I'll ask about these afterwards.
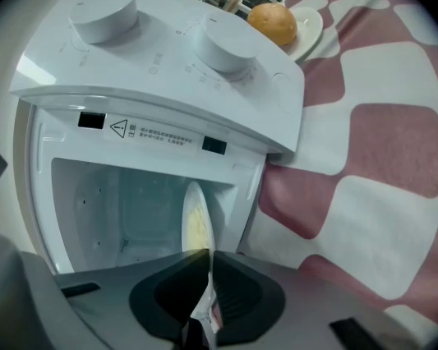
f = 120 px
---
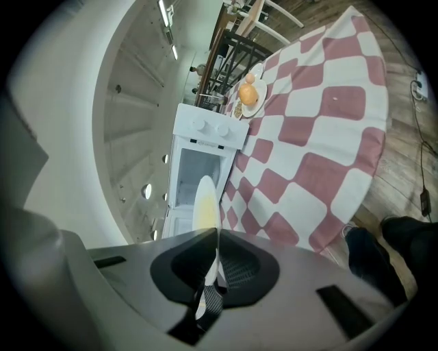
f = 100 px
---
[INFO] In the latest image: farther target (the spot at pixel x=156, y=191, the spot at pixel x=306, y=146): spot at pixel x=156, y=191
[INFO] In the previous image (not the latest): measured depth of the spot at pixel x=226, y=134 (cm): 10
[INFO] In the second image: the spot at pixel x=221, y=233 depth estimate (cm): 10
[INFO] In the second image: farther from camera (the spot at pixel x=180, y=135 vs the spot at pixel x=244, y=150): spot at pixel x=244, y=150
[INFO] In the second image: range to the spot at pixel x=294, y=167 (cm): 17
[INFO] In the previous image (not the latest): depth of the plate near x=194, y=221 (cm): 15
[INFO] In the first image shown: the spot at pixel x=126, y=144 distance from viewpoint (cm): 8
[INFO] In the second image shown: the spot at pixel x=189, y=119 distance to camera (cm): 27
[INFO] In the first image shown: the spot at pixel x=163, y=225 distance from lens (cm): 35
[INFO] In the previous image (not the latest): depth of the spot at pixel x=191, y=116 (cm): 7
